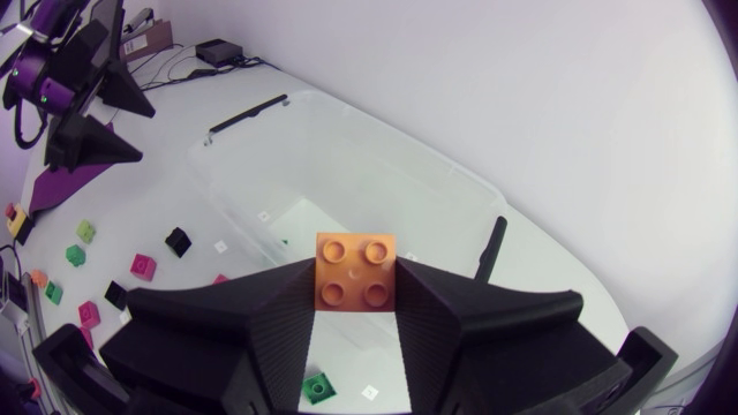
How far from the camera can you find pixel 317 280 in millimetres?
96

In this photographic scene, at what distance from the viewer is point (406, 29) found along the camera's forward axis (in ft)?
1.526

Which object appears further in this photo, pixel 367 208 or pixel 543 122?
pixel 543 122

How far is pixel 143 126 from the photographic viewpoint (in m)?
0.499

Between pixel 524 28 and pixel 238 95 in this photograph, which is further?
pixel 238 95

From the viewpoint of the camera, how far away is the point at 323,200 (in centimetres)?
40.1

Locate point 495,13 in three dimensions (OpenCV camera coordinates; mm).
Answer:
(242, -321, 335)

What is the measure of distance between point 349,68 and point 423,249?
496mm

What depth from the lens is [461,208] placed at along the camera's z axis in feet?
0.882

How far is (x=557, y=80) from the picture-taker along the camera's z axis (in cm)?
32.6

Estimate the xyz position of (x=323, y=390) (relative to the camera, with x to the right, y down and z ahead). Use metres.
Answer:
(-0.038, 0.211, 0.223)

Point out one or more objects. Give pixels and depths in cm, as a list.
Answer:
- container (345, 150): 32.8 cm
- orange duplo brick (354, 271): 9.8 cm
- green brick (314, 390): 22.2 cm

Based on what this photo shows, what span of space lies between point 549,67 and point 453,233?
0.347 m

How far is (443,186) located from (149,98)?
870 millimetres

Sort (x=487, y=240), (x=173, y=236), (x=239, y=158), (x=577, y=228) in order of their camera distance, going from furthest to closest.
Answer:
1. (x=577, y=228)
2. (x=173, y=236)
3. (x=239, y=158)
4. (x=487, y=240)

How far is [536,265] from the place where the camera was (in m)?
0.399

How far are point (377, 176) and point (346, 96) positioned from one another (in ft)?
1.417

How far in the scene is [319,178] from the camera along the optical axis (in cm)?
38.1
